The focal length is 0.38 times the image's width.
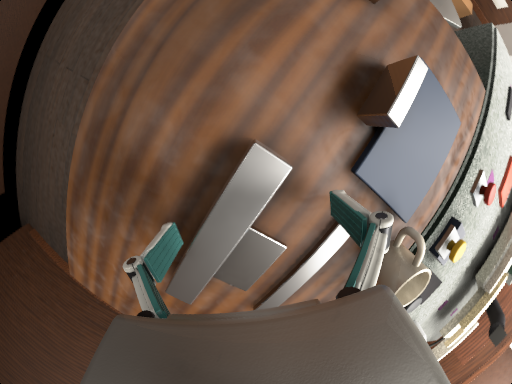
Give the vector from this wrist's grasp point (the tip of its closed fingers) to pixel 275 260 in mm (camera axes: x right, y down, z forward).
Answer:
(26, 56, 45)

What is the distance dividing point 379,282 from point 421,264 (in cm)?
6.0

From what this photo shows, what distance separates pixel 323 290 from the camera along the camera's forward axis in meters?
0.25

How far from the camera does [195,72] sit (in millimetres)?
154

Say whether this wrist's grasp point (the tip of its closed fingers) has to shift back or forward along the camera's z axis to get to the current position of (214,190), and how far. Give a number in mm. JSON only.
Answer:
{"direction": "forward", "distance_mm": 23}

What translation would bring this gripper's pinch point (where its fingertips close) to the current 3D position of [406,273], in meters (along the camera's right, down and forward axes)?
(0.176, 0.069, -0.011)

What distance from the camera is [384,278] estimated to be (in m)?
0.18

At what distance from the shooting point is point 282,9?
131 millimetres

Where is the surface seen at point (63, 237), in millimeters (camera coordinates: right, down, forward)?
(-1800, 425, 1117)

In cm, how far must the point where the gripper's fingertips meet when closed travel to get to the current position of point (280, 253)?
6.9

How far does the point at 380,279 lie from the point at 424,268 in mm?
60

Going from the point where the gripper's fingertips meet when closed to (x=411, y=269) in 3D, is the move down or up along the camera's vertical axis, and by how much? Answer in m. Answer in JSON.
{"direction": "down", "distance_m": 0.065}

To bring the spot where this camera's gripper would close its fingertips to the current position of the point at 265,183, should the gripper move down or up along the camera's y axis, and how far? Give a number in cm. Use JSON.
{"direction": "up", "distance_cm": 3.1}

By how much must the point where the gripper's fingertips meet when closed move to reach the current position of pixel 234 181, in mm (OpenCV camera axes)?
(-13, -33, -23)

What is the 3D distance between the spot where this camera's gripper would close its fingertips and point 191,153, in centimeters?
8.8

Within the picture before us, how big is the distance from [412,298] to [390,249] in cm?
8.3

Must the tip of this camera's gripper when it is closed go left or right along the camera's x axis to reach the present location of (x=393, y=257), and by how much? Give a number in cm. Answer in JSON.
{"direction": "right", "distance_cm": 17.7}

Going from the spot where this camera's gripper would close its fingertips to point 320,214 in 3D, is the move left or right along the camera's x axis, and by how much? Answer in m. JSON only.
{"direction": "right", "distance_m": 0.075}

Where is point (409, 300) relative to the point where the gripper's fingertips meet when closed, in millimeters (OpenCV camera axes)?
(212, 123, 2)

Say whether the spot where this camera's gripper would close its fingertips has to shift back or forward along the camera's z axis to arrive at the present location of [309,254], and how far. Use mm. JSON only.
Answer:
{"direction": "forward", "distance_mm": 46}
